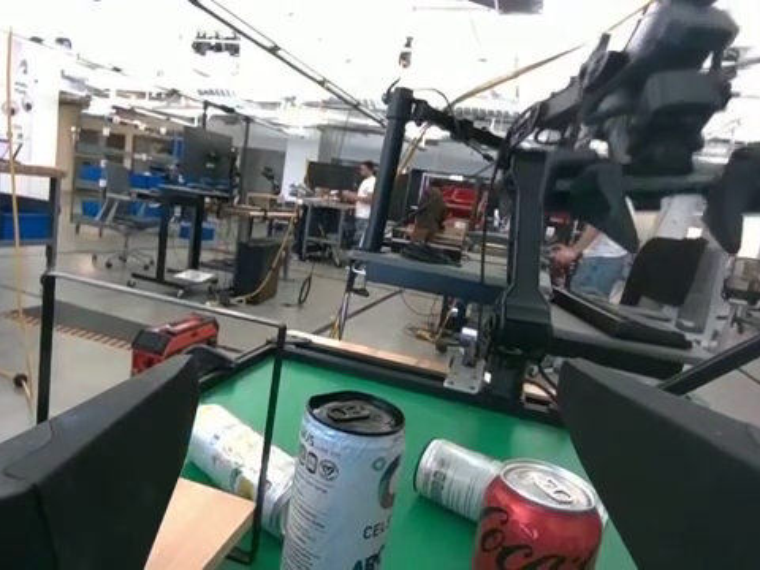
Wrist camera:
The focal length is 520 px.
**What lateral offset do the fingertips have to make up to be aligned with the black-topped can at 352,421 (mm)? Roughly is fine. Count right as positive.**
-1

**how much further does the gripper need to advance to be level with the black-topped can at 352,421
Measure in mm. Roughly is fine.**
129

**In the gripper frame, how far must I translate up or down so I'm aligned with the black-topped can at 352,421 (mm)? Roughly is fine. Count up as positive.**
-98

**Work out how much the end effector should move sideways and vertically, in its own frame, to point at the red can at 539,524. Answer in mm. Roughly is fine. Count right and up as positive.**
(100, -157)

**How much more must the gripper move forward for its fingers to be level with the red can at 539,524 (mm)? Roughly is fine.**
119

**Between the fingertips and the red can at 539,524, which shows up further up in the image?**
the fingertips

